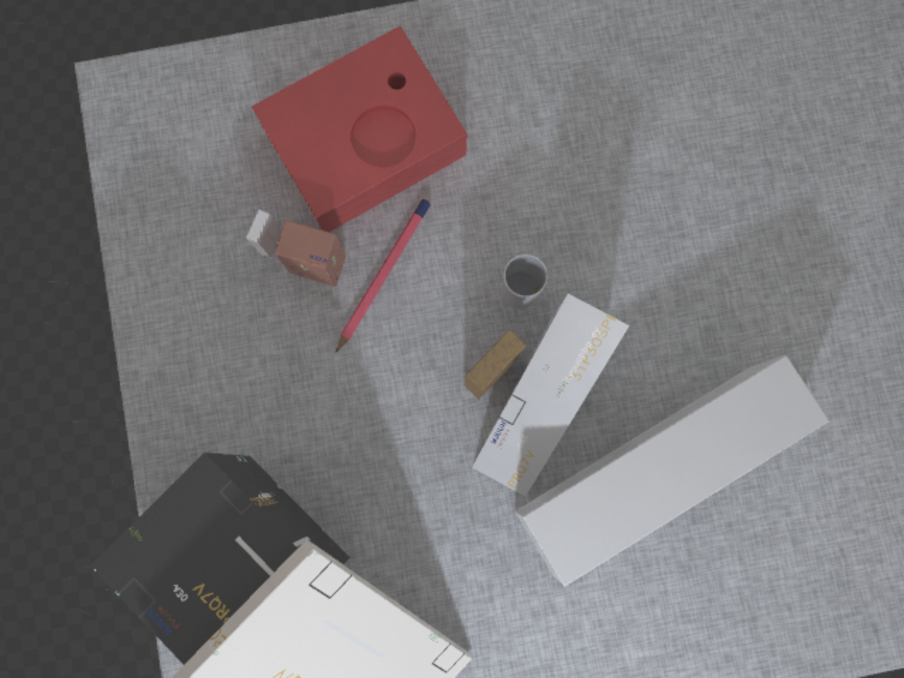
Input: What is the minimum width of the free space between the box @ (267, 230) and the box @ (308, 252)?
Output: 1.7 centimeters
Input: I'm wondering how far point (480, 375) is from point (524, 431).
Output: 7.0 centimeters
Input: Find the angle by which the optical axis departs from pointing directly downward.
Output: 9 deg
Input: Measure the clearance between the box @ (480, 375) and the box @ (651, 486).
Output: 8.6 centimeters
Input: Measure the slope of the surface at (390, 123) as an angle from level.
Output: 0 deg
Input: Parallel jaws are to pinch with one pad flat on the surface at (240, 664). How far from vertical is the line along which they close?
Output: 49 deg
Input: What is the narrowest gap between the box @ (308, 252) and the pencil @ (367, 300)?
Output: 2.3 centimeters
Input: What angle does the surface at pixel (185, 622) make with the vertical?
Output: 90 deg
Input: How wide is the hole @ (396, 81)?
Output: 1.4 centimeters
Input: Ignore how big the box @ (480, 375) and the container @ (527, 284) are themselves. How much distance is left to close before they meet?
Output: 3.0 centimeters
